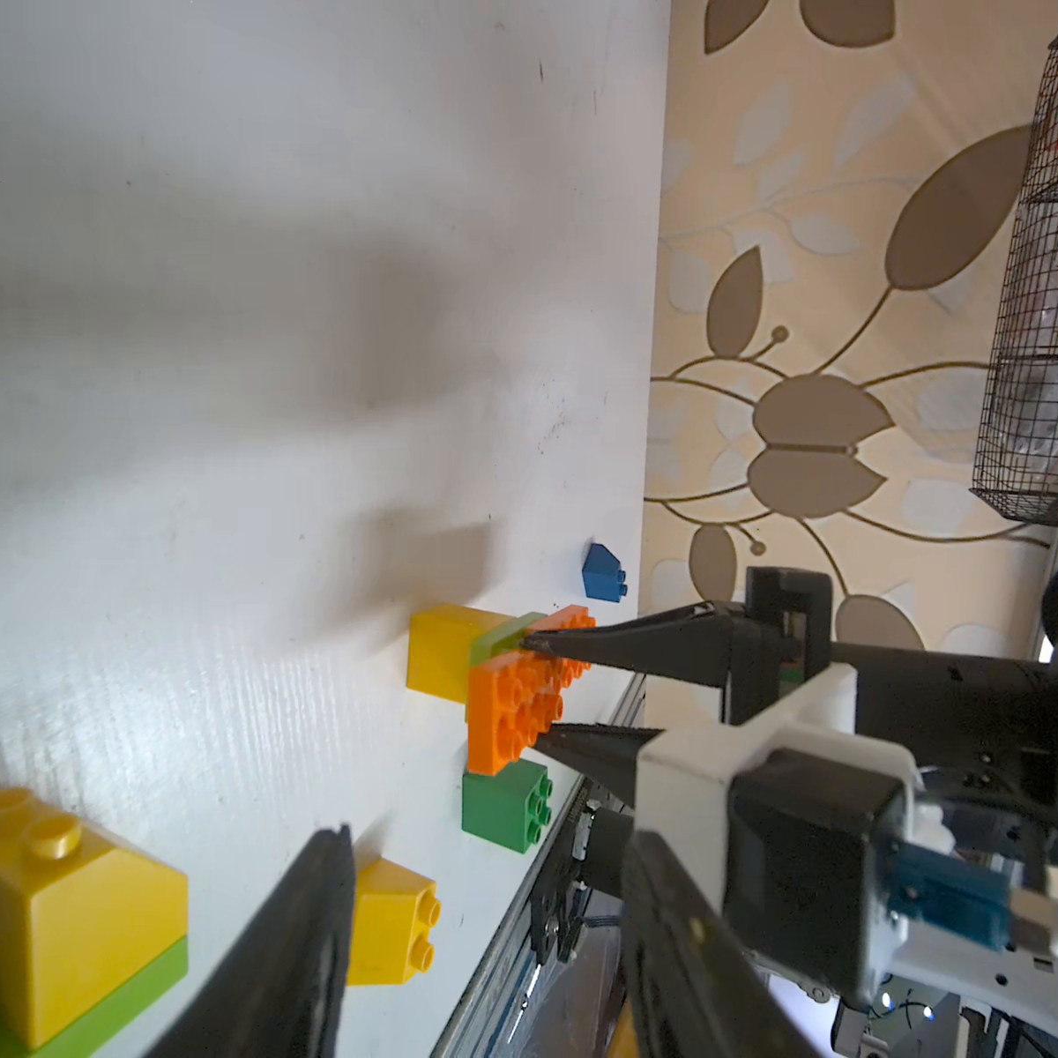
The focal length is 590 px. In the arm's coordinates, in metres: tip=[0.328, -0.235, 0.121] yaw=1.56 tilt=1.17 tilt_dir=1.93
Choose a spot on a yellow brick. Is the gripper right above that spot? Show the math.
Yellow brick: pixel (65, 909)
Spot straight below the gripper: (90, 734)
Offset right in the picture: about -0.025 m
Offset up in the picture: about -0.014 m
Picture right, in the arm's axes = (cos(yaw), sin(yaw)) = (cos(1.56), sin(1.56)) = (0.011, 1.000)
Picture up, in the arm's axes = (-sin(yaw), cos(yaw)) = (-1.000, 0.011)
Move = offset right * picture right + offset up * picture up = -0.025 * (0.011, 1.000) + (-0.014) * (-1.000, 0.011) = (0.014, -0.025) m
Goal = tip + move = (0.328, -0.235) + (0.014, -0.025) = (0.342, -0.260) m
Distance to move = sqrt(0.014^2 + (-0.025)^2) = 0.029 m
Lined up (within 0.02 m)? 0.029 >= 0.02, so no
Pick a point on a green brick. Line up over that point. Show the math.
Green brick: pixel (506, 802)
Spot straight below the gripper: (90, 734)
Offset right in the picture: about 0.188 m
Offset up in the picture: about -0.113 m
Picture right, in the arm's axes = (cos(yaw), sin(yaw)) = (cos(1.56), sin(1.56)) = (0.011, 1.000)
Picture up, in the arm's axes = (-sin(yaw), cos(yaw)) = (-1.000, 0.011)
Move = offset right * picture right + offset up * picture up = 0.188 * (0.011, 1.000) + (-0.113) * (-1.000, 0.011) = (0.115, 0.187) m
Goal = tip + move = (0.328, -0.235) + (0.115, 0.187) = (0.443, -0.048) m
Distance to move = sqrt(0.115^2 + 0.187^2) = 0.220 m
Already lined up (within 0.02 m)? 0.220 >= 0.02, so no
